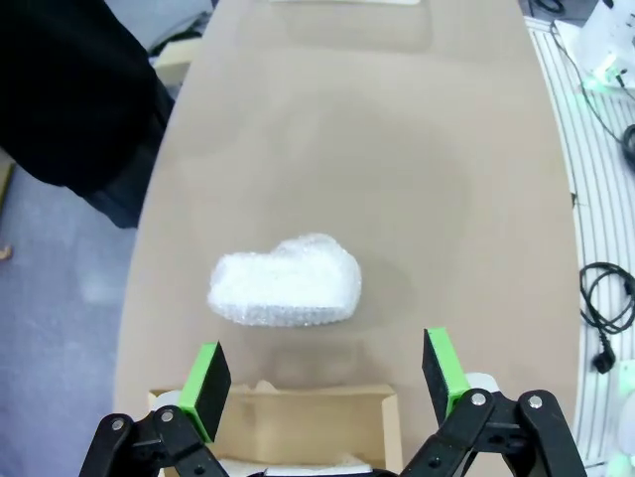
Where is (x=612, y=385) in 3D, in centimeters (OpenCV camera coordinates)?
(50.5, 24.3, 44.1)

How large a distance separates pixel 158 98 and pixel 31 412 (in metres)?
1.763

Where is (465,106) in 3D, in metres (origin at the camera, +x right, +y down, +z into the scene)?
(0.209, -0.198, 0.466)

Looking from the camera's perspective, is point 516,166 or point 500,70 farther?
point 500,70

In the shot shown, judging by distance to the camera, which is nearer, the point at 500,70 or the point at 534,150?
the point at 534,150

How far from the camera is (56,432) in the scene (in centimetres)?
124.0

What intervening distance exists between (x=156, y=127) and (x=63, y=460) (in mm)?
1669

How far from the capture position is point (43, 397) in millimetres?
1297

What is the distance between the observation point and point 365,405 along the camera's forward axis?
1.208 ft

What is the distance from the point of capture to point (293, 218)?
440mm

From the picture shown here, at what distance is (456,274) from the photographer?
404mm

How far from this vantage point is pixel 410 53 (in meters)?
0.500

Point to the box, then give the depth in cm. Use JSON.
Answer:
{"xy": [299, 422], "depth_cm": 37.0}

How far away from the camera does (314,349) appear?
39.5 cm

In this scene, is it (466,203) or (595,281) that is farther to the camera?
(595,281)

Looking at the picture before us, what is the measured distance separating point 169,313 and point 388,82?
437mm

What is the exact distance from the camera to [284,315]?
33.6 cm

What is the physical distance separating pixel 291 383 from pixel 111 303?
4.455 feet
